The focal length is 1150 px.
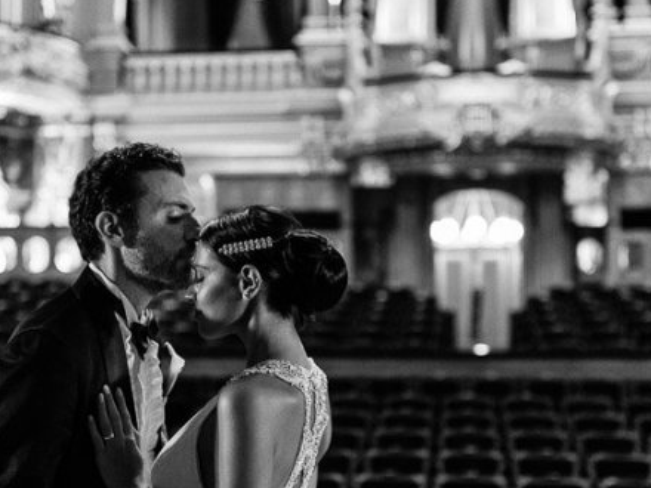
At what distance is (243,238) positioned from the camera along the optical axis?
1.65 metres

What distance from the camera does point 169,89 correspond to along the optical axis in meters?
15.2

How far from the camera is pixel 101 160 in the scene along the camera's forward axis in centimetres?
169

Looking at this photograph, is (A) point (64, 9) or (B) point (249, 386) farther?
(A) point (64, 9)

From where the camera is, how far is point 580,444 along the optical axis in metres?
6.43

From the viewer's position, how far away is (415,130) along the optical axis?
1309 cm

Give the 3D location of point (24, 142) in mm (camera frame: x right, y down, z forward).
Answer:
(-4078, -1372, 15565)

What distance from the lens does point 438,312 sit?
11780 millimetres

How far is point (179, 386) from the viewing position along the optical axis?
661 cm

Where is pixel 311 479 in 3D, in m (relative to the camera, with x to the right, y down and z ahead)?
(-0.02, 0.36, 1.74)

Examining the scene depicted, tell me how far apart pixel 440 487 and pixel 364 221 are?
9854mm

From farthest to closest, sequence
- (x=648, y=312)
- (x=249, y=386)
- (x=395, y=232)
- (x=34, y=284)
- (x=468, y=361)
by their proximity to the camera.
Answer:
(x=395, y=232) → (x=34, y=284) → (x=648, y=312) → (x=468, y=361) → (x=249, y=386)

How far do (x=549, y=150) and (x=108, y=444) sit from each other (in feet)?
39.7

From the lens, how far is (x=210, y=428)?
1.59 m

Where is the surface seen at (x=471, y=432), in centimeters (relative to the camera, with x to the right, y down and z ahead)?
(83, 108, 657)

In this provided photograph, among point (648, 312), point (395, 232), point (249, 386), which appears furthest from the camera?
point (395, 232)

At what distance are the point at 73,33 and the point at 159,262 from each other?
1435cm

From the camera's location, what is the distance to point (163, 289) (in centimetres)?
173

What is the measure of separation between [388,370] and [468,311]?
5.44m

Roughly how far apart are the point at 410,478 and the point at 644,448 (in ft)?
5.83

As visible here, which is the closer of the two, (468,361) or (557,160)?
(468,361)

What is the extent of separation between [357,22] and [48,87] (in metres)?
3.93

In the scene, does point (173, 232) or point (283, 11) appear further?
point (283, 11)
